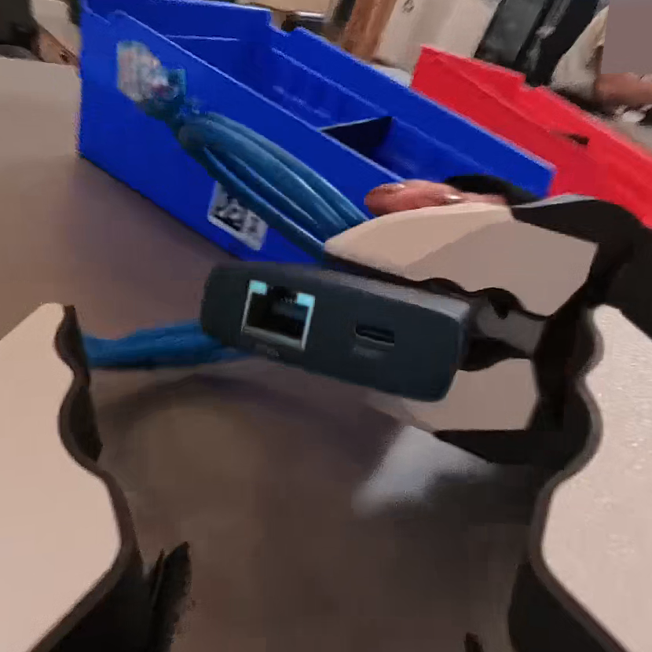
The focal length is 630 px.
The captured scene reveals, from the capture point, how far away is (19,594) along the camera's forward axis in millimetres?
67

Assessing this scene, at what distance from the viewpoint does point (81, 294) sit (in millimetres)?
317

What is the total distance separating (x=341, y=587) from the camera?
24.1 cm

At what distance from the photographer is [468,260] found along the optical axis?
0.181 metres

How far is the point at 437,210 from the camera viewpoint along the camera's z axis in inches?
7.23

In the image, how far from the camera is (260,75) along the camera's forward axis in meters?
0.560

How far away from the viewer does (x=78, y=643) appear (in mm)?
65
